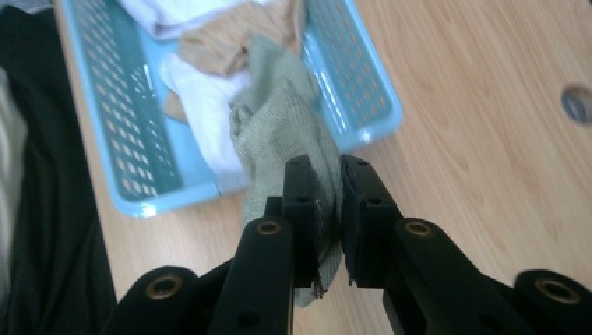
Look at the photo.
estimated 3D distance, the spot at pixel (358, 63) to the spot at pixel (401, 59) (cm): 10.7
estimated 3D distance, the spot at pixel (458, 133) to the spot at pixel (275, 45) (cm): 21.0
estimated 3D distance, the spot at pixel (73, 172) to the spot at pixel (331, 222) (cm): 30.4
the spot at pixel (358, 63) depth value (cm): 25.5
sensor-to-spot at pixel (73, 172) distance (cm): 29.5
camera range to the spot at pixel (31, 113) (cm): 29.5
